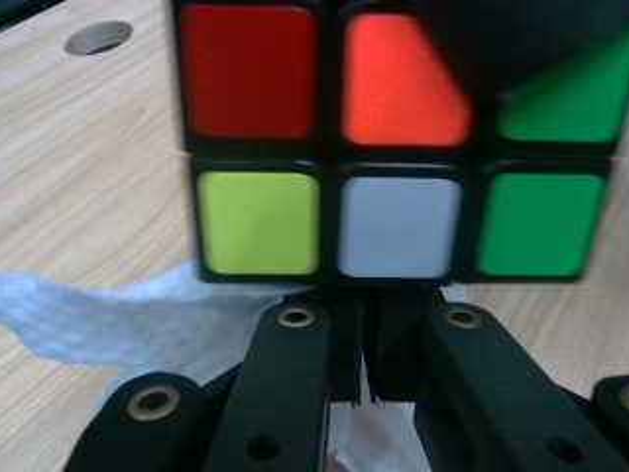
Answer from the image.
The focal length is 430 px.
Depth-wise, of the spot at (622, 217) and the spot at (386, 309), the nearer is the spot at (386, 309).
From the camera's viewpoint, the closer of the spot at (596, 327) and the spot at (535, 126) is the spot at (535, 126).
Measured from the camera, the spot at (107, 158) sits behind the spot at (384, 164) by 17.8 cm.
